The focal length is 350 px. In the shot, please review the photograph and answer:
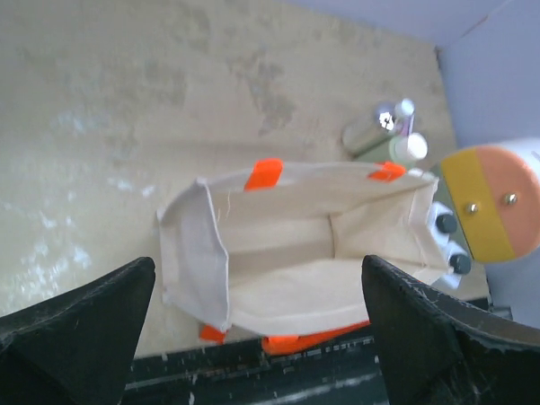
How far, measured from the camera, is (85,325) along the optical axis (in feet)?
0.312

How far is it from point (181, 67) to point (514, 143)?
648 millimetres

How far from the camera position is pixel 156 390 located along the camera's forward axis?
0.497 meters

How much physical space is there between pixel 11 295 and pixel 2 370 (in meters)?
0.495

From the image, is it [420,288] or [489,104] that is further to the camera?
[489,104]

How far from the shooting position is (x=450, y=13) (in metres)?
0.884

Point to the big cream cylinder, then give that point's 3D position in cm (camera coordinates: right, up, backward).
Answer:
[505,206], at (42.8, -0.7, -62.1)

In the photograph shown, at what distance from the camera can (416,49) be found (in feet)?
3.103

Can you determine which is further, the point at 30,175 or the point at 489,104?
the point at 489,104

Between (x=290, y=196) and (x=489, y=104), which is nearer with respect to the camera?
(x=290, y=196)

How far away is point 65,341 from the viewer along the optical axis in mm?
86

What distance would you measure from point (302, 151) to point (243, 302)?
0.389 m

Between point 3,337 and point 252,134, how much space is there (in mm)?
617

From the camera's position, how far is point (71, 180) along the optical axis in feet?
1.708

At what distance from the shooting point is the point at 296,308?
0.413m

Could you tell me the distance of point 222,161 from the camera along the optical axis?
2.060 ft

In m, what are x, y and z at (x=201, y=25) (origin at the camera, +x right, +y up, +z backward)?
(-0.133, 0.344, -0.680)

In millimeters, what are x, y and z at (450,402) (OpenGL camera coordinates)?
(39, -44, -74)
